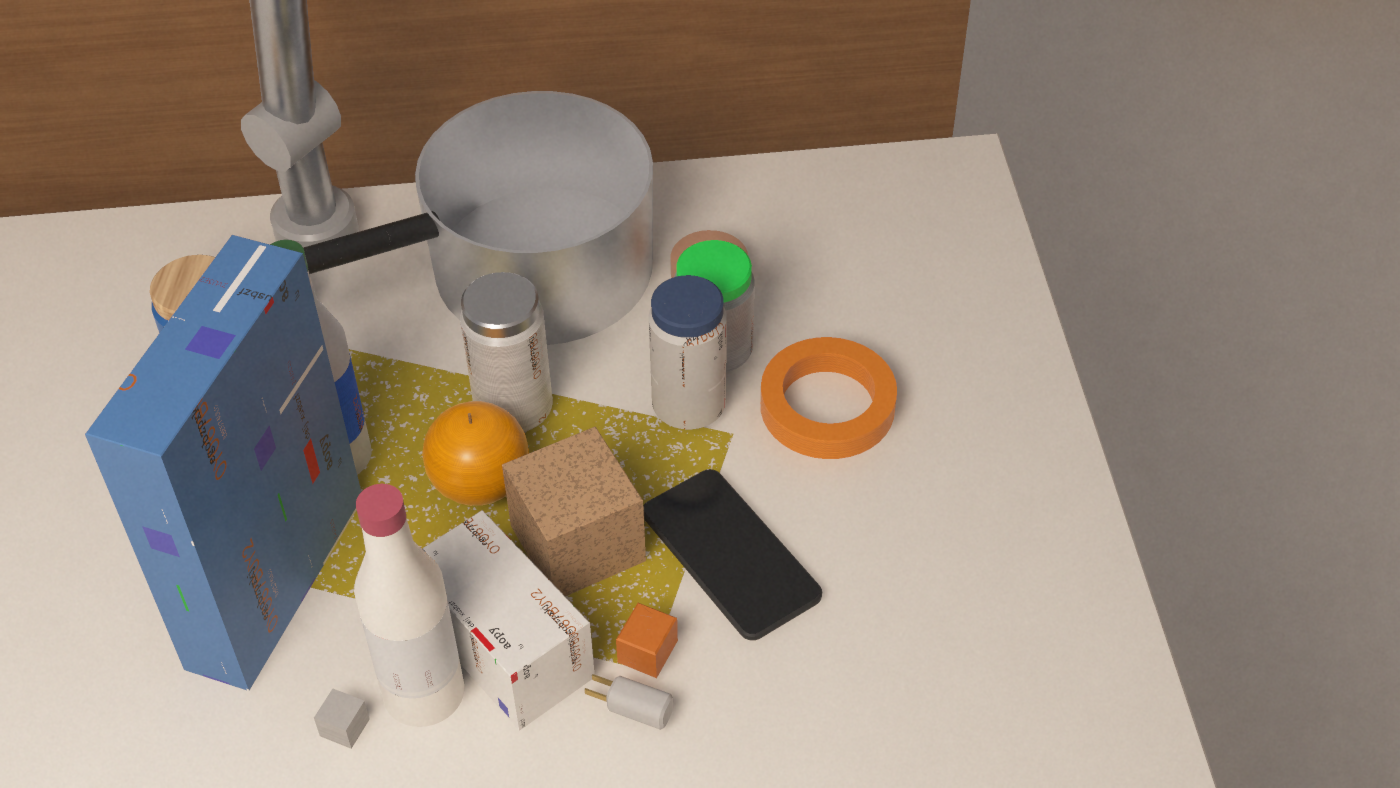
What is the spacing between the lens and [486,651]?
4.157ft

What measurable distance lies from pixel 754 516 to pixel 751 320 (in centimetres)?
17.6

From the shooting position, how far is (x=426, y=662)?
1.25 m

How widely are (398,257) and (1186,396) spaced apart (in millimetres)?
1473

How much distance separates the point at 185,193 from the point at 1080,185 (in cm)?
160.8

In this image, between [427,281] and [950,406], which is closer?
[950,406]

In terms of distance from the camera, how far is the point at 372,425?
1.49m

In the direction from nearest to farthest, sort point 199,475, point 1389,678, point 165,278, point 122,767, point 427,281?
point 199,475, point 122,767, point 165,278, point 427,281, point 1389,678

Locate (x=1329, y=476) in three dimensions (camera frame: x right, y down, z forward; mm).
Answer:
(904, 118, 2600)

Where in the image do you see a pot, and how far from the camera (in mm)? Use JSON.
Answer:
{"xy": [530, 201], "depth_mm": 1659}

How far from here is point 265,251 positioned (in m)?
1.23

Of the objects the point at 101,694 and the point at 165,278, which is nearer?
the point at 101,694

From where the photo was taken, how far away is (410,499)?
56.85 inches

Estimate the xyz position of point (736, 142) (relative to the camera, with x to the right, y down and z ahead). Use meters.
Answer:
(0.039, -0.269, 1.934)

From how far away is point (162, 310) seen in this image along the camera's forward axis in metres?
1.45

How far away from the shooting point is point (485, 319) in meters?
1.39

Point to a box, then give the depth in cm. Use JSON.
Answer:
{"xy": [575, 511], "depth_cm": 133.6}

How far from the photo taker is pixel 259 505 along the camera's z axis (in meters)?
1.27

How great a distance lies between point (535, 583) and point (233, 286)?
0.30 metres
